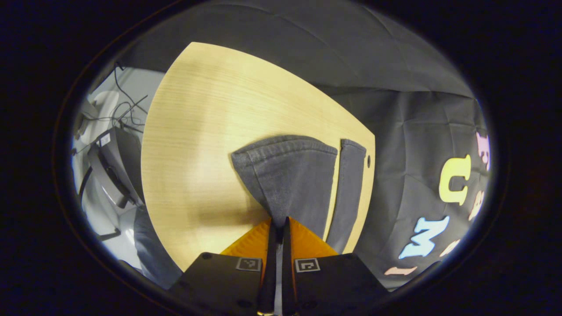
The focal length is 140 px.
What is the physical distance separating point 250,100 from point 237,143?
2.75 inches

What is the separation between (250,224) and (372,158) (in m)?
0.730

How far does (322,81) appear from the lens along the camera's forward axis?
3.026 ft

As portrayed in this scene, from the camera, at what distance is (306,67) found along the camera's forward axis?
756mm

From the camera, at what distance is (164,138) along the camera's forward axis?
0.106 m

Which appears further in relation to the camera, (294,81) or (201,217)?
(294,81)

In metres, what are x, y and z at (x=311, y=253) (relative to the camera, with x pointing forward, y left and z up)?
(0.074, -0.021, -0.072)

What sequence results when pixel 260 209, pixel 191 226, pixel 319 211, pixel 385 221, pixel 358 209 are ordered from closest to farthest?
pixel 191 226, pixel 260 209, pixel 319 211, pixel 358 209, pixel 385 221

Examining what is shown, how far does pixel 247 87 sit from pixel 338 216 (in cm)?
41.3

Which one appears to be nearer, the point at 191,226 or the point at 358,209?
the point at 191,226

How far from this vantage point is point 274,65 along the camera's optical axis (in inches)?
7.67

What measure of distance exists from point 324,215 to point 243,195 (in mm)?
219

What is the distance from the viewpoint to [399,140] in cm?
73.2

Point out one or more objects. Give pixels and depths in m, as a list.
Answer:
- cuff [286, 175]: 0.195 m

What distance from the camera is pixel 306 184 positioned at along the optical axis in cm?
23.3

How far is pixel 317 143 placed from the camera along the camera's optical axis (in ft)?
0.835

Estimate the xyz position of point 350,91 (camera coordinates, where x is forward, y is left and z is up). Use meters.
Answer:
(1.011, -0.631, 0.703)

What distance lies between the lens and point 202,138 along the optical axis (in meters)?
0.135
